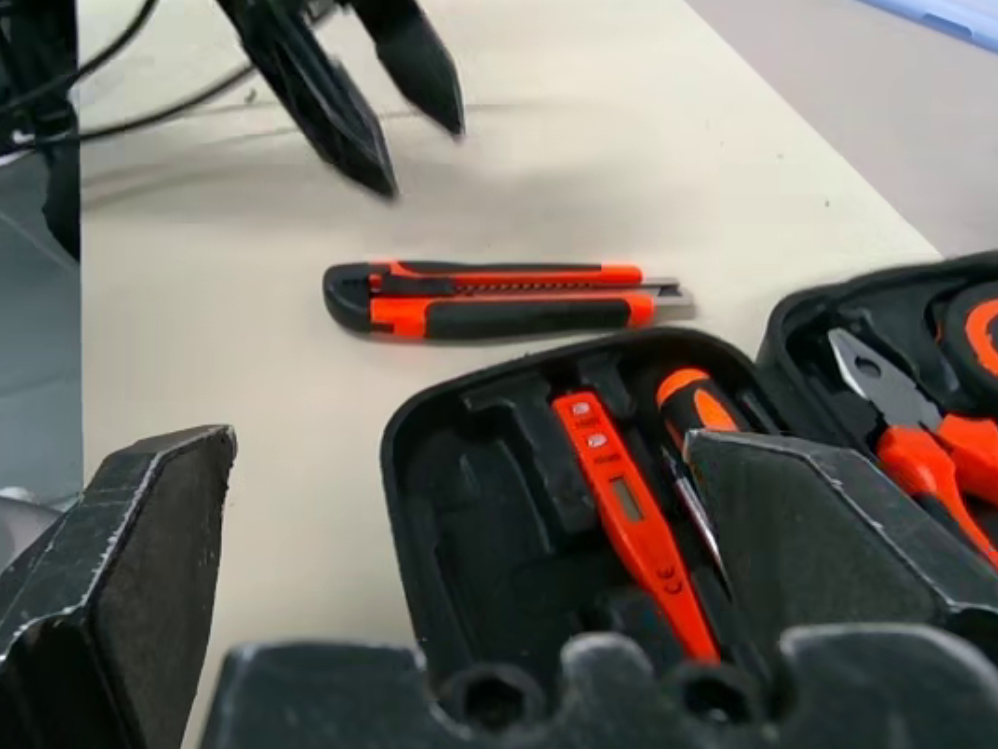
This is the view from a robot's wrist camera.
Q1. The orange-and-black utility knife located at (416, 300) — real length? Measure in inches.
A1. 6.0 inches

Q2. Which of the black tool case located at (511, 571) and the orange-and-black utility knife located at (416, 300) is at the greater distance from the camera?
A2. the orange-and-black utility knife

